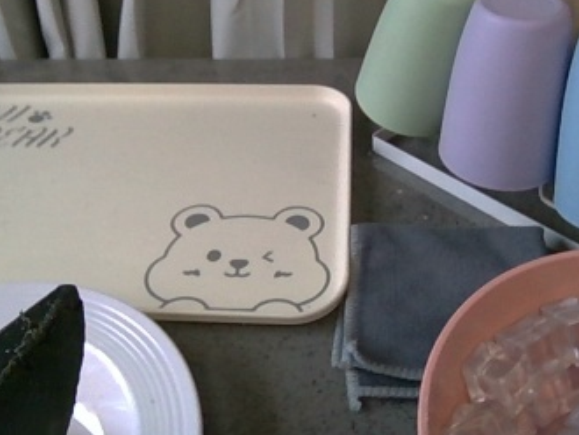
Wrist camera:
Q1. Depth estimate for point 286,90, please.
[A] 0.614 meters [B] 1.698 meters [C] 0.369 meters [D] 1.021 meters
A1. [A] 0.614 meters

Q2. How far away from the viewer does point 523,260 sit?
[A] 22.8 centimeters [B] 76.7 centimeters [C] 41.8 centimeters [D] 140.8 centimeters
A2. [C] 41.8 centimeters

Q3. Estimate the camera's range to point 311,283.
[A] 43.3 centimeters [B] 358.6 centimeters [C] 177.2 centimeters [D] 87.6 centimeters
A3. [A] 43.3 centimeters

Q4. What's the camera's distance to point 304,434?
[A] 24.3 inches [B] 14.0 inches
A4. [B] 14.0 inches

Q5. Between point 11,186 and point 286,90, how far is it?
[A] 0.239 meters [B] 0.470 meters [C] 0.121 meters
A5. [A] 0.239 meters

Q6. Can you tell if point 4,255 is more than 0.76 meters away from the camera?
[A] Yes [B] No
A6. [B] No

